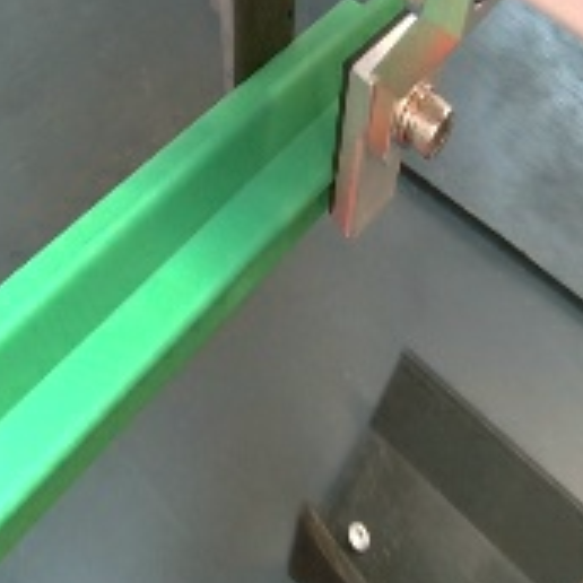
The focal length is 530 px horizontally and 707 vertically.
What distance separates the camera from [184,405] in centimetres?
31.6

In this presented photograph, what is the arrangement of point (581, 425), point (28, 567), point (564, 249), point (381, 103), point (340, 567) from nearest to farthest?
1. point (381, 103)
2. point (340, 567)
3. point (28, 567)
4. point (581, 425)
5. point (564, 249)

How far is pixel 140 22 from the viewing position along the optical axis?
14.57 inches

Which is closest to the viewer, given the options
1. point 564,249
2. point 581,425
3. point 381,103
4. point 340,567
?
point 381,103

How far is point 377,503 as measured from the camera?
0.294 metres

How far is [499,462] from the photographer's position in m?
0.284

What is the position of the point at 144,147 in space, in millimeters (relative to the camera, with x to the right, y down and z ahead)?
(-107, -78, 378)

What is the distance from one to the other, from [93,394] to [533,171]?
13.56 inches

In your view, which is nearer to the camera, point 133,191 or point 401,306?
point 133,191

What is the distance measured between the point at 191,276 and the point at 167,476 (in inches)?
8.02

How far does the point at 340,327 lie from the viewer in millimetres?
348

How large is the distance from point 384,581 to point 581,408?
0.155 m

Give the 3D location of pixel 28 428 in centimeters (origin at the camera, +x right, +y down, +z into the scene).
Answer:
(-5.0, 1.9, 9.9)

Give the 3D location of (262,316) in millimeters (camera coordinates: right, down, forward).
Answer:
(-19, 12, 346)

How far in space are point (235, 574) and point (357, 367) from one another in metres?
0.117

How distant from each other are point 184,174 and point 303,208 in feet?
0.096

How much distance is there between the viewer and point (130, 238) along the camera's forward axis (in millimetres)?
108

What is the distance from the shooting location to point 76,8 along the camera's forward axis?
34.1cm

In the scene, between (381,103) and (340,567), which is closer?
(381,103)

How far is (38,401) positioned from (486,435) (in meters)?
0.242

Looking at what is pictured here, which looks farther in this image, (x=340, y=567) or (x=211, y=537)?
(x=211, y=537)

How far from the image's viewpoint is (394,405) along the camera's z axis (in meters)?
0.305

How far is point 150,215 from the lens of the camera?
11.0cm
